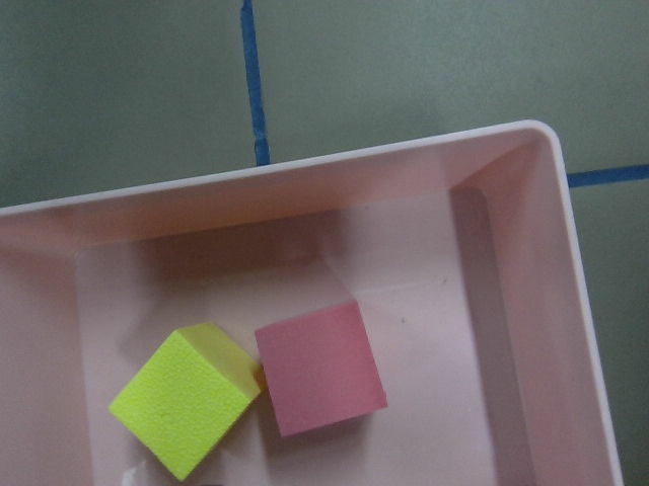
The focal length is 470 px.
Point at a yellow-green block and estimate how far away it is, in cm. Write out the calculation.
Pixel: (197, 384)
Opposite edges: (144, 443), (235, 342)
Apparent span = sqrt((235 - 144)^2 + (443 - 342)^2) = 136 px
Physical span: about 8.2 cm
Distance = focal length * physical span / apparent span = 470 * 8.2 / 136 = 28.3 cm
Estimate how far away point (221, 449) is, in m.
0.33
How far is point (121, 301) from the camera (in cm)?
34.2
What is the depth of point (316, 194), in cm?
29.3
